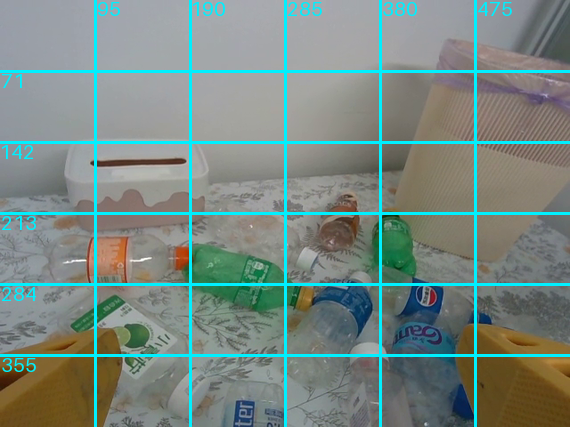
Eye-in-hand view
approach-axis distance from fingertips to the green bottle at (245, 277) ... 270mm
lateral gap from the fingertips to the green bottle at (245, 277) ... left 47mm
